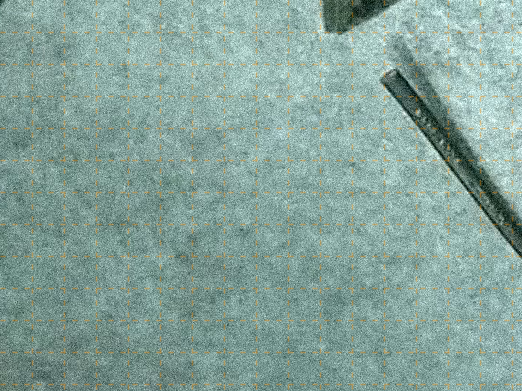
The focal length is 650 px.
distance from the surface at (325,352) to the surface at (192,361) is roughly 1.6 in
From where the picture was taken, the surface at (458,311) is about 7.8 in away.
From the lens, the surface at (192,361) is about 8.3 in away.
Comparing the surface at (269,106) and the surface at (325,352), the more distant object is the surface at (325,352).
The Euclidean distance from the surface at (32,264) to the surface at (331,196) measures 3.7 in.
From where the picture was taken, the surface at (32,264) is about 8.0 in away.
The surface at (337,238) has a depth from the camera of 7.6 in.
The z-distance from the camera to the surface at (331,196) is 7.4 in.
